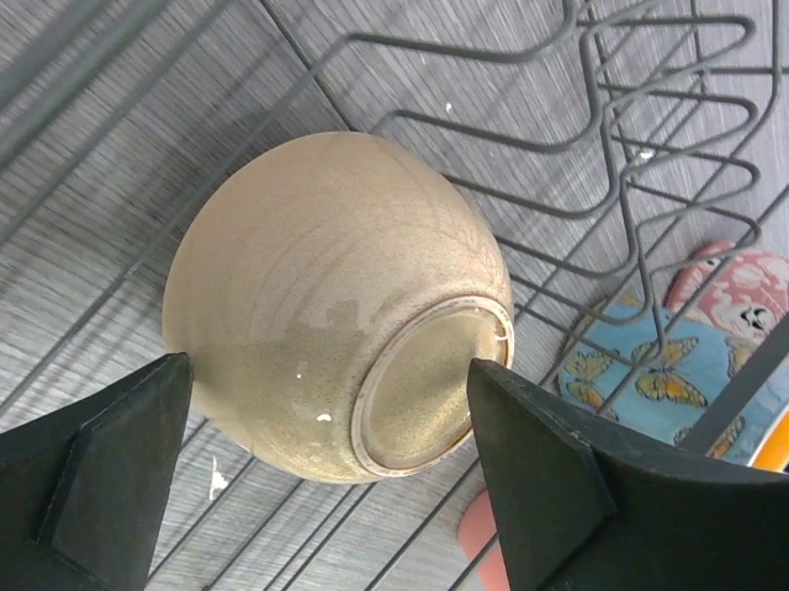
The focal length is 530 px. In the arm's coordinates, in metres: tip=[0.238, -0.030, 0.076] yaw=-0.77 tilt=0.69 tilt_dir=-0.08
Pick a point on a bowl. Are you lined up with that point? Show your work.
Bowl: pixel (338, 294)
Where the gripper would land if lowered vertically: (325, 362)
Offset right in the image ~ -0.008 m, ignoring height (the point only appears right of the landing spot because of the viewpoint)
Offset up in the image ~ 0.030 m
Image right, in the arm's axes = (cos(yaw), sin(yaw)) = (cos(-0.77), sin(-0.77)) = (0.718, -0.696)
Image up, in the arm's axes = (-sin(yaw), cos(yaw)) = (0.696, 0.718)
Move = offset right * image right + offset up * image up = -0.008 * (0.718, -0.696) + 0.030 * (0.696, 0.718) = (0.015, 0.027) m
New position = tip + move = (0.238, -0.030) + (0.015, 0.027) = (0.253, -0.003) m
Distance to move = sqrt(0.015**2 + 0.027**2) = 0.031 m
Lined up (within 0.02 m)? 0.031 >= 0.02, so no
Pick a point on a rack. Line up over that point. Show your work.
Rack: pixel (621, 166)
Where the gripper would land if lowered vertically: (325, 362)
Offset right in the image ~ 0.234 m
Offset up in the image ~ 0.018 m
Image right, in the arm's axes = (cos(yaw), sin(yaw)) = (cos(-0.77), sin(-0.77)) = (0.718, -0.696)
Image up, in the arm's axes = (-sin(yaw), cos(yaw)) = (0.696, 0.718)
Move = offset right * image right + offset up * image up = 0.234 * (0.718, -0.696) + 0.018 * (0.696, 0.718) = (0.181, -0.150) m
New position = tip + move = (0.238, -0.030) + (0.181, -0.150) = (0.419, -0.180) m
Distance to move = sqrt(0.181**2 + (-0.150)**2) = 0.235 m
Lined up before moving (within 0.02 m)? 0.235 >= 0.02, so no
